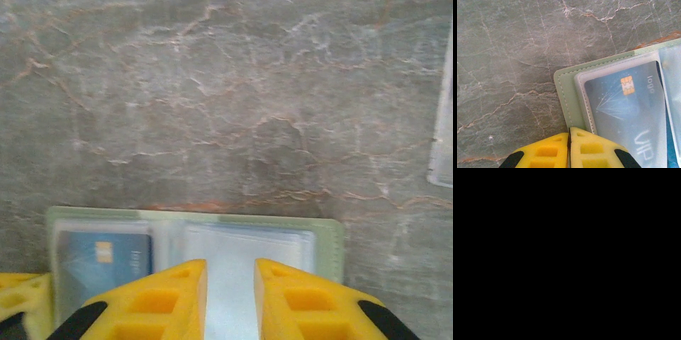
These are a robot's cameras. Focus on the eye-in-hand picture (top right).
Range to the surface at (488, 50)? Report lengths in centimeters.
8 cm.
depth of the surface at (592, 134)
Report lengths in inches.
Roughly 3 in from the viewpoint.
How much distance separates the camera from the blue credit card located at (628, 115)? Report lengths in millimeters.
It's 87 mm away.
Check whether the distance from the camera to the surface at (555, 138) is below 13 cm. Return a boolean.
True
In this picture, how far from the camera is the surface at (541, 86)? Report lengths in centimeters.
About 9 cm from the camera.
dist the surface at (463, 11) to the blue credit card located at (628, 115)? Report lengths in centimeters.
~12 cm
